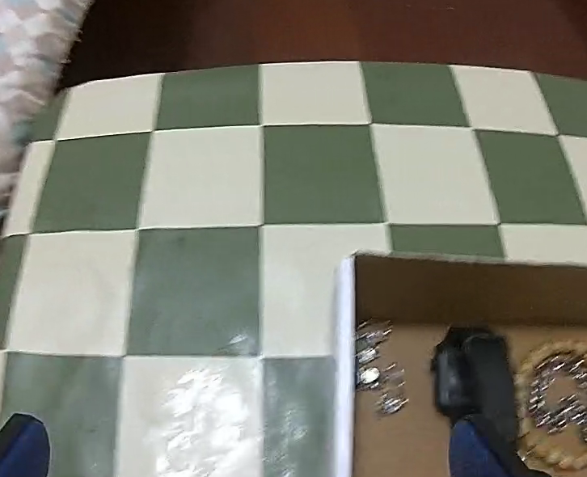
In terms of distance to the camera, between the spot at pixel (76, 419) and the spot at pixel (161, 179) the larger belongs to the spot at pixel (161, 179).
Measured in 3D, the distance from the spot at pixel (483, 469) to the spot at pixel (161, 179) is 10.8 inches.
The direct distance between the spot at pixel (143, 248) and the spot at pixel (263, 144) works out to 4.2 inches.
The spot at pixel (490, 53) has a depth from the camera of 42.3 inches.
